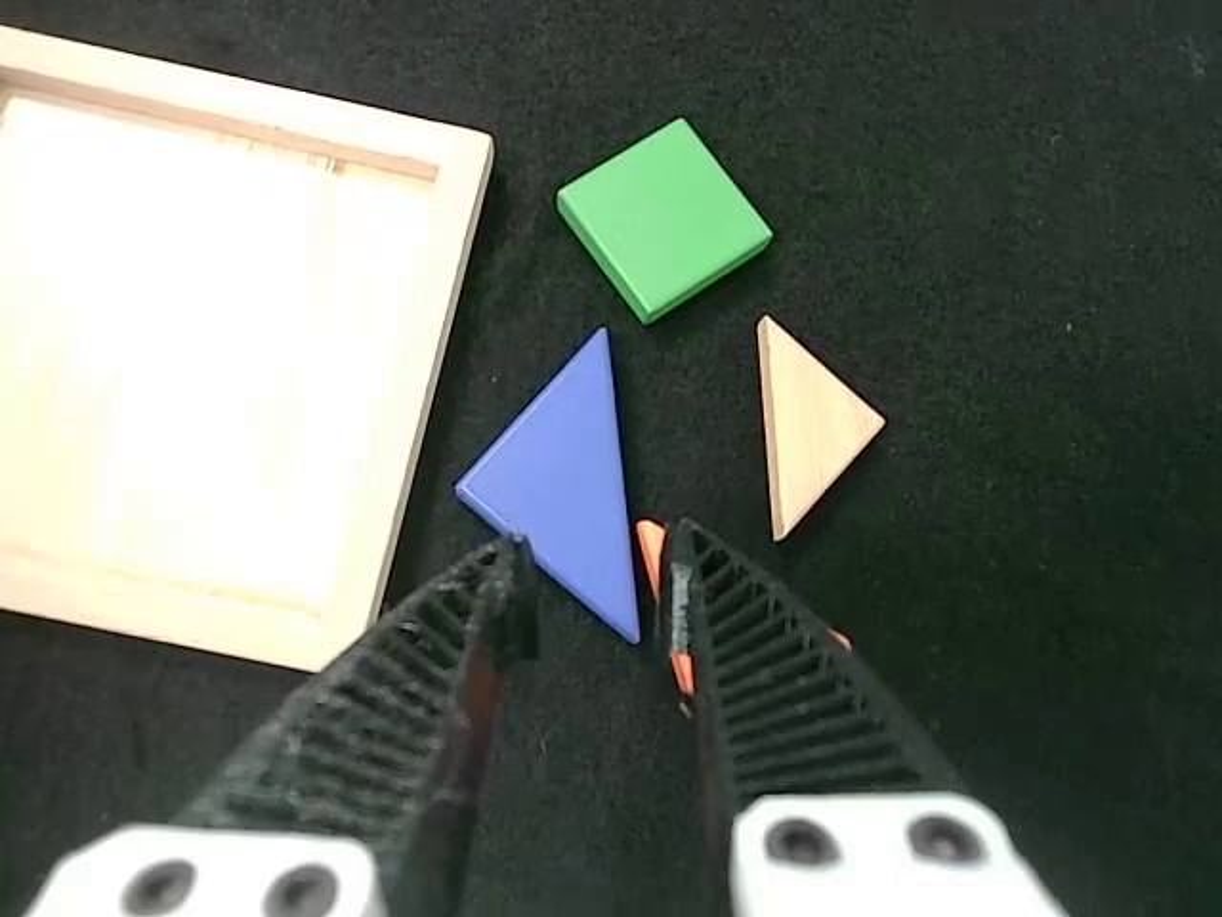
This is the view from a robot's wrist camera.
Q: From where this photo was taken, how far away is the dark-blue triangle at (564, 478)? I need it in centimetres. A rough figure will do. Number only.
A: 18
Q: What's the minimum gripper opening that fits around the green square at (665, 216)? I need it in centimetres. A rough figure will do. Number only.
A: 4
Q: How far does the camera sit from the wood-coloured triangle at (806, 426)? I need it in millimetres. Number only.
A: 186
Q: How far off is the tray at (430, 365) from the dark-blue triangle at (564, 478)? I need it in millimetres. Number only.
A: 38
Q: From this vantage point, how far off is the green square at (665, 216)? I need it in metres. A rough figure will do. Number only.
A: 0.19
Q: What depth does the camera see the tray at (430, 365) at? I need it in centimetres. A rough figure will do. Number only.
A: 18
